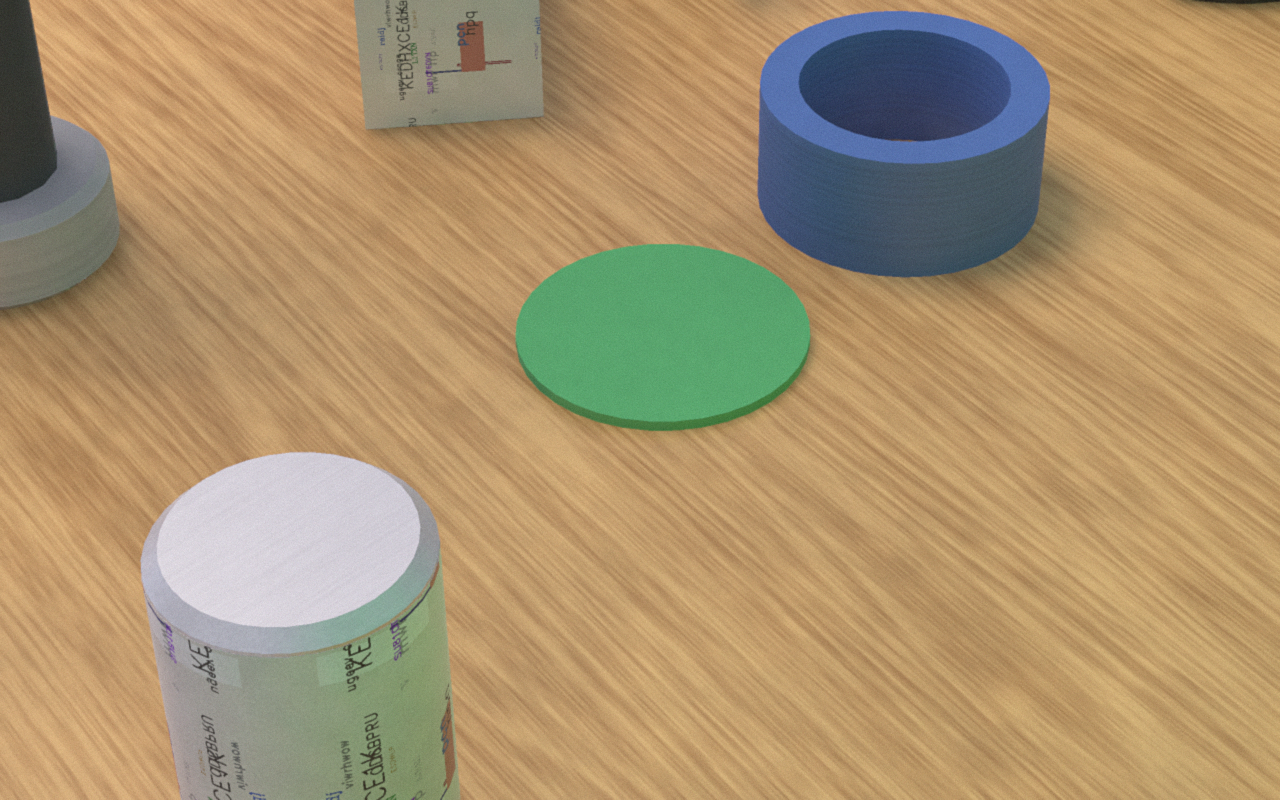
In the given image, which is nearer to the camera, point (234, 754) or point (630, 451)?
point (234, 754)

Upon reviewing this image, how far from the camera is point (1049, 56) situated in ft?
3.353

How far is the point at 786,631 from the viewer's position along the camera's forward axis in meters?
0.766

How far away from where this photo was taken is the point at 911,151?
88.2 centimetres

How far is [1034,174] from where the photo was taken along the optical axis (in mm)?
911

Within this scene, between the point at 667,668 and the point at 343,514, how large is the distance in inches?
8.07

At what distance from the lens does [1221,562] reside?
0.788 metres

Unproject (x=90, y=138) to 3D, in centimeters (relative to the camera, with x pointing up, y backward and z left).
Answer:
(9.4, -91.8, 19.7)

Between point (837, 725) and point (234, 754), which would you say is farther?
point (837, 725)

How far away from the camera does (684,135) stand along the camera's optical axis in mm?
979

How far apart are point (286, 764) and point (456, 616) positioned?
0.211 m

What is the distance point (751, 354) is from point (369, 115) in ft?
0.671

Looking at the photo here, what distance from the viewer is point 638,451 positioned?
2.730ft

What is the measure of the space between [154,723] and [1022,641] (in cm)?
25.6

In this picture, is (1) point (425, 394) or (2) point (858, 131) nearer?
(1) point (425, 394)

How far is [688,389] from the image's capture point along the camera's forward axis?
2.791 feet

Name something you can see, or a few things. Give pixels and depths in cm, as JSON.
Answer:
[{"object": "coaster", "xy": [662, 337], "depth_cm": 87.3}]

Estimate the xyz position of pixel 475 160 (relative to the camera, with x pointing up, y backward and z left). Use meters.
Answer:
(0.091, -0.967, 0.062)
